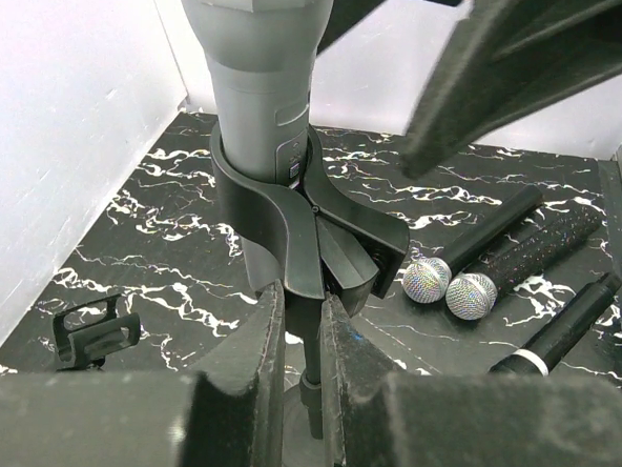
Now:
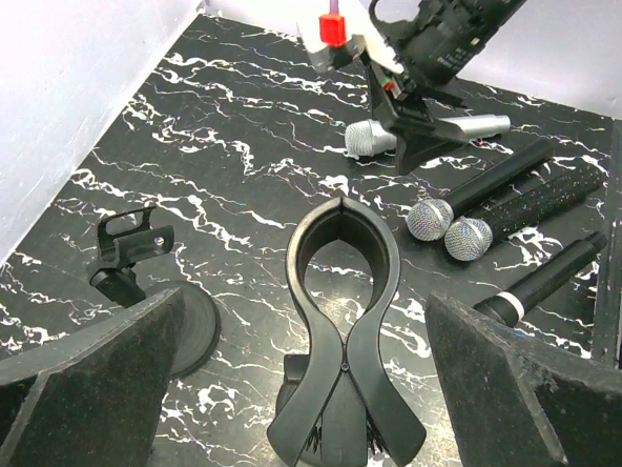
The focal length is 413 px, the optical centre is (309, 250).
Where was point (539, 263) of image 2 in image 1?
[553, 313]
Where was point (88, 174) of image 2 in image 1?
[71, 272]
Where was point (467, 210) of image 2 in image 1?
[464, 266]
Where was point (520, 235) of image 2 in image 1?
[526, 285]
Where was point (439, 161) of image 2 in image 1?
[428, 220]
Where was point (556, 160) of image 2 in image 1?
[548, 205]
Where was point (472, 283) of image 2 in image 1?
[484, 344]
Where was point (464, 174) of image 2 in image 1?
[456, 229]
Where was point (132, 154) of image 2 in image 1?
[116, 247]
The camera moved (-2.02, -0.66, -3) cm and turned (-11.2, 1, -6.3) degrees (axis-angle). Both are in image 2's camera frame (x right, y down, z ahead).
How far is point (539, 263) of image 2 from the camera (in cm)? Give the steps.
In image 1: (553, 313)
Lens distortion: small
Corrected for the turn = (553, 313) rotated by (11.2, -1, 6.3) degrees = (536, 257)
Parallax in y = 257 - 263 = -6 px, too small to triangulate
Depth: about 51.1 cm
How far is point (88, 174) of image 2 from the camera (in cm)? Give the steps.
In image 1: (71, 272)
Lens distortion: small
Corrected for the turn = (71, 272) rotated by (11.2, -1, 6.3) degrees = (61, 163)
Parallax in x = 61 - 88 = -27 px
Pixels from centre = 61 - 309 = -248 px
Depth = (focal length * move right - pixels from centre * move ahead) / parallax = (413 * (-2.02) - (-248) * (-3)) / (-27) = (-834.26 - 744) / (-27) = -1578.26 / (-27) = 58.5 cm
